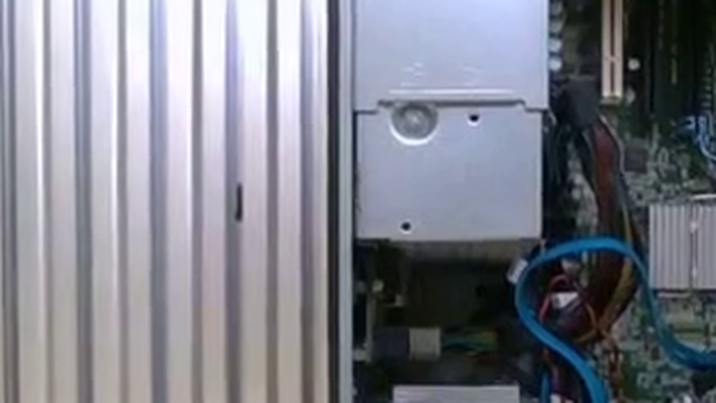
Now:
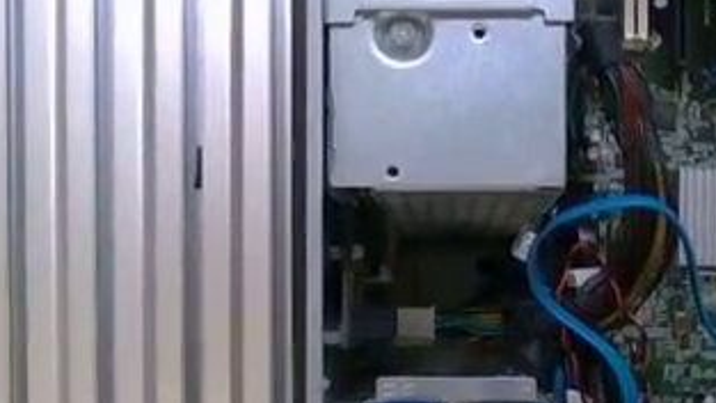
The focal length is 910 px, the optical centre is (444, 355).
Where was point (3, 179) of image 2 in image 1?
[73, 214]
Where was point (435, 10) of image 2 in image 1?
[439, 101]
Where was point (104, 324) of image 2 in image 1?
[158, 337]
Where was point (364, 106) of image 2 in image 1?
[384, 175]
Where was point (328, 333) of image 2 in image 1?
[356, 351]
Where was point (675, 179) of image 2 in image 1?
[645, 216]
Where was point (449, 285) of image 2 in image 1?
[452, 306]
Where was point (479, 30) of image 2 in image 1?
[473, 116]
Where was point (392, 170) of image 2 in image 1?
[405, 225]
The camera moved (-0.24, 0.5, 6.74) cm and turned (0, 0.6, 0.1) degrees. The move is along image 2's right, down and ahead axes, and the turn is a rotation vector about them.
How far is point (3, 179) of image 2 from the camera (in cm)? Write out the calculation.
In image 1: (73, 214)
Lens distortion: small
Corrected for the turn = (73, 214) rotated by (0, -0.6, -0.1) degrees = (62, 214)
Shift in x = 62 - 3 = 59 px
Pixels from centre = 62 - 444 = -382 px
Depth = (focal length * move right - pixels from centre * move ahead) / shift = (910 * (-0.24) - (-382) * 6.74) / 59 = (-218.4 - (-2574.68)) / 59 = 2356.28 / 59 = 39.9 cm
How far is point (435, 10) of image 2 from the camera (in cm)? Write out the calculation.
In image 1: (439, 101)
Lens distortion: small
Corrected for the turn = (439, 101) rotated by (0, -0.6, -0.1) degrees = (429, 101)
Shift in y = 101 - 10 = 91 px
Pixels from centre = 101 - 355 = -254 px
Depth = (focal length * move down - pixels from centre * move ahead) / shift = (910 * 0.5 - (-254) * 6.74) / 91 = (455 - (-1711.96)) / 91 = 2166.96 / 91 = 23.8 cm
